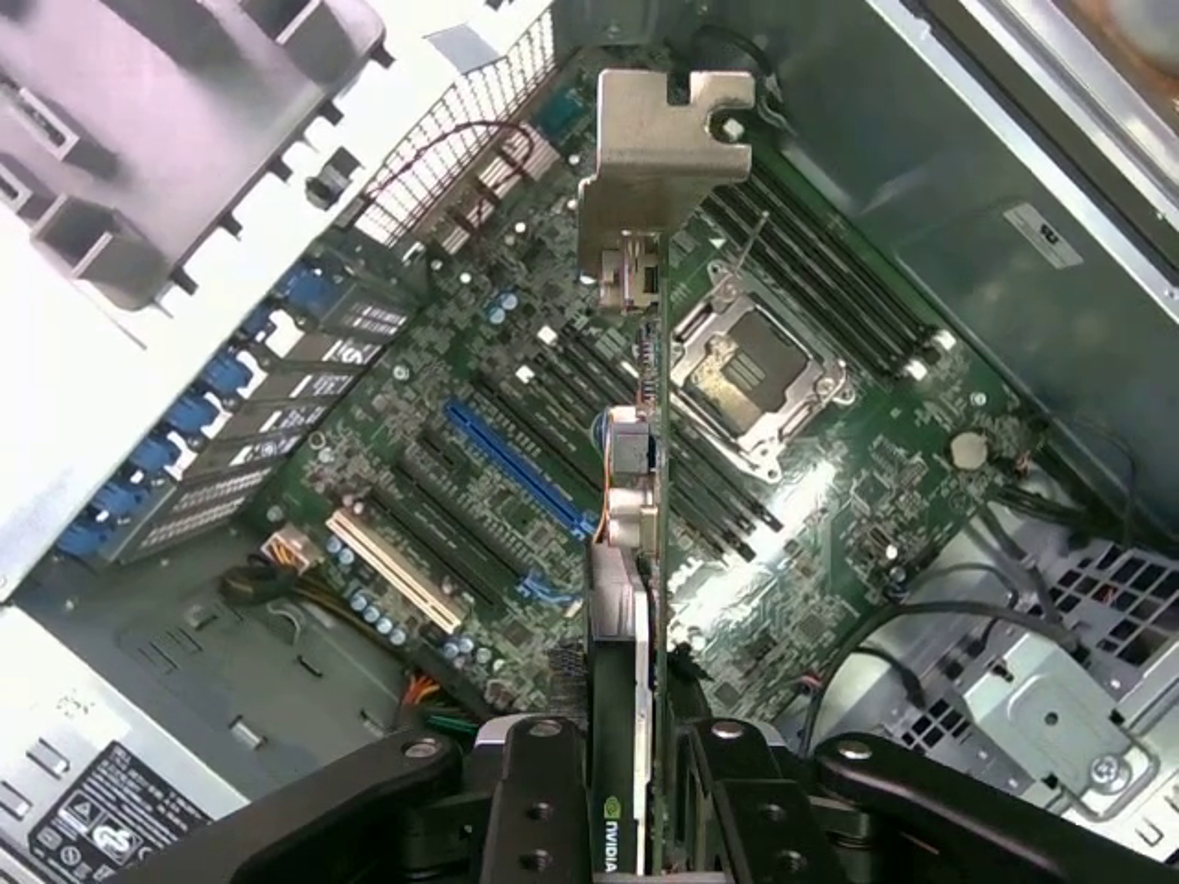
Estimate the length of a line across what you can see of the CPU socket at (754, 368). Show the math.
Actual size ≈ 6.6 cm
Endpoints: (706, 433), (785, 329)
Size in the image = √((785 − 706)² + (433 − 329)²) = 131 px
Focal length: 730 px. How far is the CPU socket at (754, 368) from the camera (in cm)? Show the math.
Distance from the camera = focal length × actual size ÷ size in the image = 730 × 6.6 ÷ 131 = 36.8 cm
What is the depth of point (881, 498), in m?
0.38
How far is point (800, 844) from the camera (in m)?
0.07
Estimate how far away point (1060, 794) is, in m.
0.31
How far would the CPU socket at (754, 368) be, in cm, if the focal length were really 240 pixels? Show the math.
Distance from the camera = focal length × actual size ÷ size in the image = 240 × 6.6 ÷ 131 = 12.1 cm
